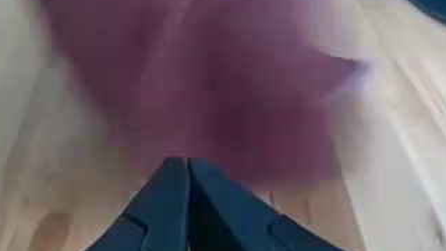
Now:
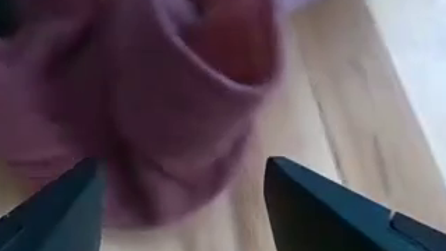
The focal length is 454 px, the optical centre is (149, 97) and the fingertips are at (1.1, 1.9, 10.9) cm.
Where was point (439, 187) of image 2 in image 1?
[351, 224]
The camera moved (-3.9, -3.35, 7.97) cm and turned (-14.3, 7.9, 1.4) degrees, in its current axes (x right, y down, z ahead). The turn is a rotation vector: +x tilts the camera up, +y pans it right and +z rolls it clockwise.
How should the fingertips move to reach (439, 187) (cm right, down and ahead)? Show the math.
Same point in image 1: (351, 224)
Lens distortion: small
With the camera's turn undone = (351, 224) rotated by (14.3, -7.9, -1.4) degrees = (276, 100)
Shift in x = 276 − 439 = -163 px
Pixels from centre = 276 − 149 = 127 px
Depth = (focal length × move right − pixels from centre × move ahead) / shift = (454 × (-3.9) − 127 × 7.97) / (-163) = (-1770.6 − 1012.19) / (-163) = -2782.79 / (-163) = 17.1 cm
Right of the camera ≈ 11.1 cm
Down from the camera ≈ 3.4 cm
Offset = (right, down, depth) − fingertips = (11.1, 3.4, 17.1) − (1.1, 1.9, 10.9) = (10.0, 1.5, 6.2) cm
Would closing now pinch that exact spot? no
